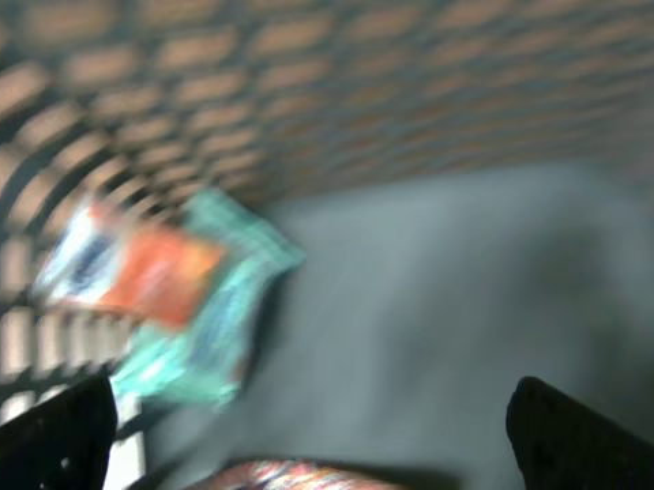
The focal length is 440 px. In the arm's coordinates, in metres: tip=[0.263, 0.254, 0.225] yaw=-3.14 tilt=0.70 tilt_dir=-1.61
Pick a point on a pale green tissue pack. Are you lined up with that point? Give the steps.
Pale green tissue pack: at (180, 368)
Where the gripper would land if lowered straight down: (296, 370)
Gap right in the image ~ -0.066 m
Gap up in the image ~ 0.002 m
Image right, in the arm's axes = (cos(yaw), sin(yaw)) = (cos(-3.14), sin(-3.14)) = (-1.000, -0.002)
Image up, in the arm's axes = (-sin(yaw), cos(yaw)) = (0.002, -1.000)
Move = gap right * image right + gap up * image up = -0.066 * (-1.000, -0.002) + 0.002 * (0.002, -1.000) = (0.066, -0.002) m
Target = tip + move = (0.263, 0.254) + (0.066, -0.002) = (0.329, 0.252) m
Length of the move = sqrt(0.066**2 + (-0.002)**2) = 0.066 m
Lined up (within 0.02 m)? 0.066 >= 0.02, so no
